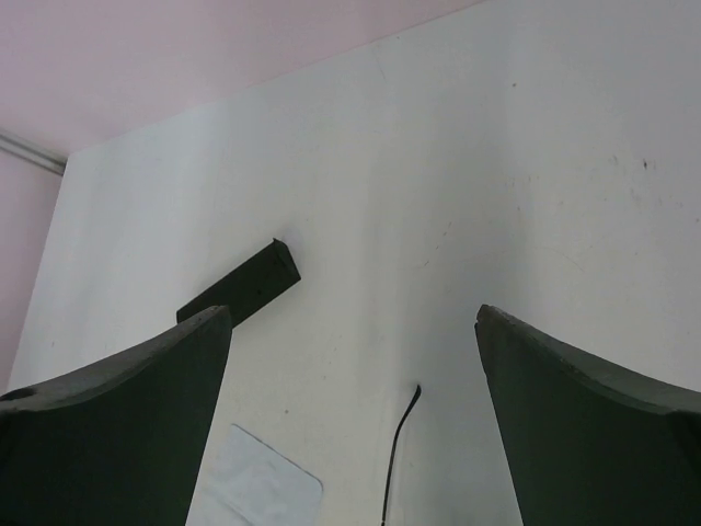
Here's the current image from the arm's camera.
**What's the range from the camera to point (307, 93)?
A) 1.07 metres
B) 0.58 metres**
B)

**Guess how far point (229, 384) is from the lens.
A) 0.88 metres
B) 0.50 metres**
B)

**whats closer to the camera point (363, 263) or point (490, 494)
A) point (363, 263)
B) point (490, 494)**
B)

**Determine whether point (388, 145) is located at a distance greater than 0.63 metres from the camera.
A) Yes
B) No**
B)

